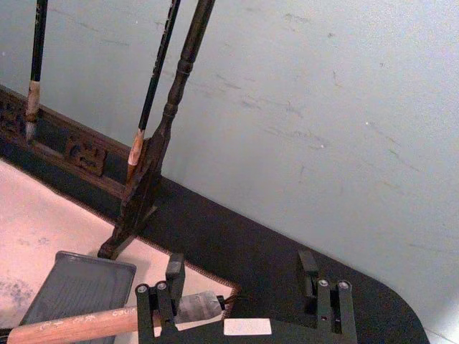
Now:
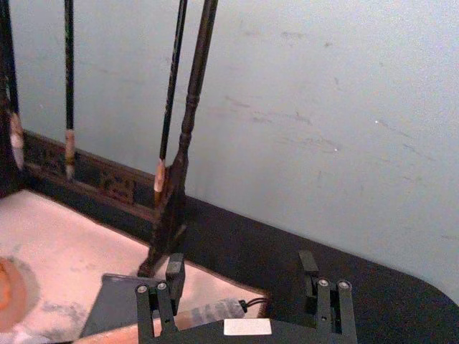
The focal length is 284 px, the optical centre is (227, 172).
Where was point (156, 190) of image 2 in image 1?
[130, 163]
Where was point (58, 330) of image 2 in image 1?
out of view
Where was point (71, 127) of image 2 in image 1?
[36, 80]
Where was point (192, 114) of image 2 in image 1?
[182, 83]
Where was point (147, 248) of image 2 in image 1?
[112, 226]
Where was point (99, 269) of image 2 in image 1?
[53, 244]
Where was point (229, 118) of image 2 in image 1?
[216, 98]
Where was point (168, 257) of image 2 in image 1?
[134, 240]
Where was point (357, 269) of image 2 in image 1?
[326, 269]
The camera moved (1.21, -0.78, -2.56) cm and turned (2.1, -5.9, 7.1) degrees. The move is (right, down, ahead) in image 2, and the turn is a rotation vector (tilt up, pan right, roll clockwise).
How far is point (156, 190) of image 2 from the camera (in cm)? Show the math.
Same point in image 1: (130, 163)
Lens distortion: small
Corrected for the turn = (130, 163) rotated by (-2.1, 5.9, -7.1) degrees = (162, 183)
Parallax in y = 183 - 190 = -7 px, too small to triangulate
Depth by eye: about 31.0 cm
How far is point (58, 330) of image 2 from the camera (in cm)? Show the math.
Same point in image 1: out of view, so can't triangulate
Depth by eye: about 25.3 cm
